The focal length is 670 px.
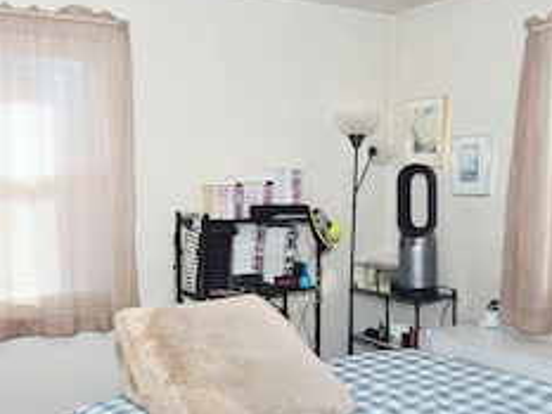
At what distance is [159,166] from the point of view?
350cm

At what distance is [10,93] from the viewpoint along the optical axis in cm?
307

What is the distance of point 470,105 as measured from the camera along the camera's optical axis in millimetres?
3705

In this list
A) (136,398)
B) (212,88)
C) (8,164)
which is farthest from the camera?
(212,88)

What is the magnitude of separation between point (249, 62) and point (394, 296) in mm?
1553

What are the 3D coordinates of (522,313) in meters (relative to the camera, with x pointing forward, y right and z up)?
(3.31, 1.22, -0.54)

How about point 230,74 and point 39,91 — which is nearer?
point 39,91

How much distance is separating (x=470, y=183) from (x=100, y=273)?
6.68 ft

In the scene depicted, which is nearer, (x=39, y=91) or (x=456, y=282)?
(x=39, y=91)

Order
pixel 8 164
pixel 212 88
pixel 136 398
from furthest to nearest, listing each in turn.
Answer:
pixel 212 88
pixel 8 164
pixel 136 398

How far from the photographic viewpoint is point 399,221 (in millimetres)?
3860

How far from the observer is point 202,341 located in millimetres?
2164

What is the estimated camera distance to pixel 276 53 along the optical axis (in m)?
3.86

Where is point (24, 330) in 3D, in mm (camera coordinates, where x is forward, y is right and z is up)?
(3105, -1192, -588)

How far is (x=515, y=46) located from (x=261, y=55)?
1.34 metres

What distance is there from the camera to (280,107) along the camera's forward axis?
3881 millimetres

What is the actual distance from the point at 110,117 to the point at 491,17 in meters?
2.04

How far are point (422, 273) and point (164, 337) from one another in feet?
6.40

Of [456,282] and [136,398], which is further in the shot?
[456,282]

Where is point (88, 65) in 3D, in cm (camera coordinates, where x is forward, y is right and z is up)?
(324, -91, 68)

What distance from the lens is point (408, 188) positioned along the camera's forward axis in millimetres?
3888

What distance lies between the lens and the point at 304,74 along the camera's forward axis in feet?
13.0

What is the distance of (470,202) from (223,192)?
137cm
